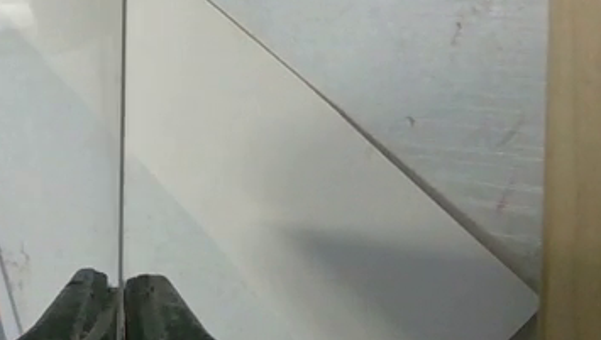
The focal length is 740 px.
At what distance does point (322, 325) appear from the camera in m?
0.162

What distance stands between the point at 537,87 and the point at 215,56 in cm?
7.0

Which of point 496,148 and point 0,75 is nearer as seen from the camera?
point 496,148

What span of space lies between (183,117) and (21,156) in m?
0.089

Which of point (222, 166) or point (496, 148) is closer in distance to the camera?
point (496, 148)

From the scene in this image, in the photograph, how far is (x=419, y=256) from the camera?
0.466 ft

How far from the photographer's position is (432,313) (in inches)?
5.63

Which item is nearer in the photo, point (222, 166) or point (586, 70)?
point (586, 70)

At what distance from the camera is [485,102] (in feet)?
0.419

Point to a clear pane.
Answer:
(122, 46)

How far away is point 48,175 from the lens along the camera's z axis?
8.90 inches

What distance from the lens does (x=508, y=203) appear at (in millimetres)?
129

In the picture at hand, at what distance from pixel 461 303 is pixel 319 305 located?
0.033 metres

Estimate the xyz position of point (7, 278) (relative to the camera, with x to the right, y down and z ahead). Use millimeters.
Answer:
(-112, 42, 267)

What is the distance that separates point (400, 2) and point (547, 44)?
2.7cm

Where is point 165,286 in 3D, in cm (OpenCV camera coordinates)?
(-2.4, 2.1, 12.9)

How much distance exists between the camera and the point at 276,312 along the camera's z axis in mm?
171

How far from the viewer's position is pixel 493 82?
126mm
